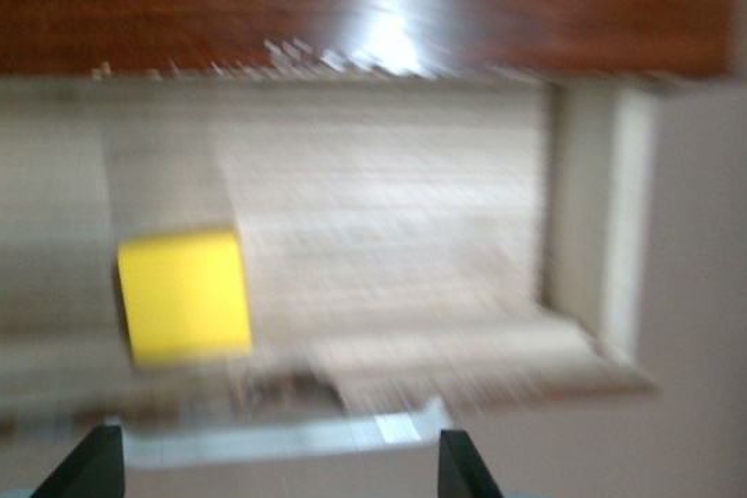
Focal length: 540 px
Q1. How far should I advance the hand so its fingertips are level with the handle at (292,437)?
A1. 72 mm

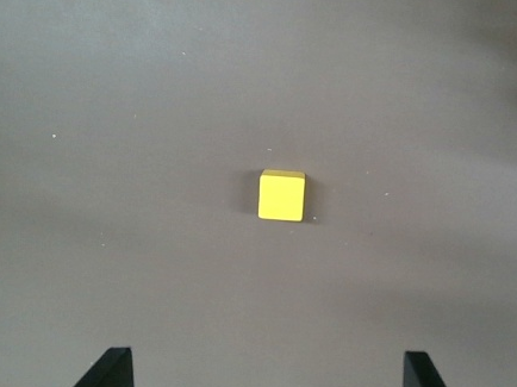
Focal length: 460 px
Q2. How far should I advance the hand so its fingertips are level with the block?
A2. 359 mm

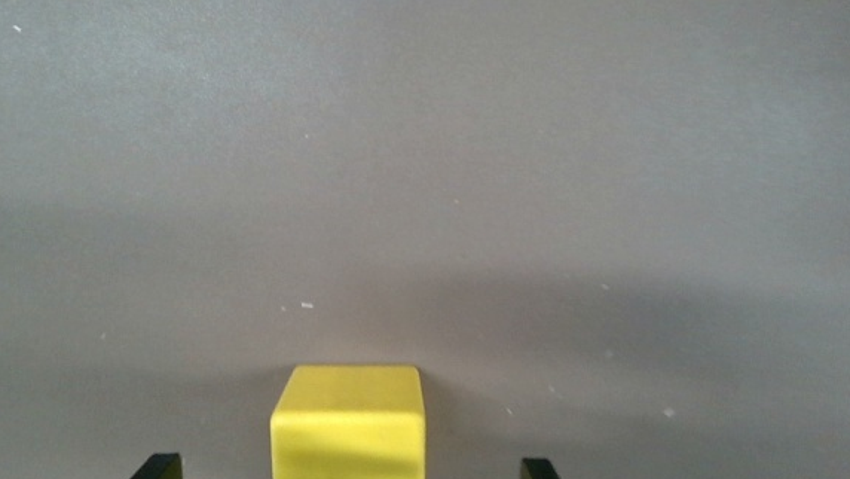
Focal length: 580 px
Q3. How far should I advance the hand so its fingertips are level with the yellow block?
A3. 22 mm

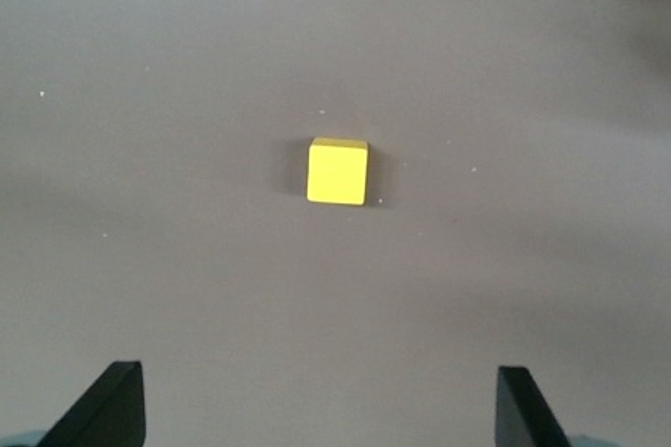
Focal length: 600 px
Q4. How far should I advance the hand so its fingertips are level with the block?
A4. 360 mm

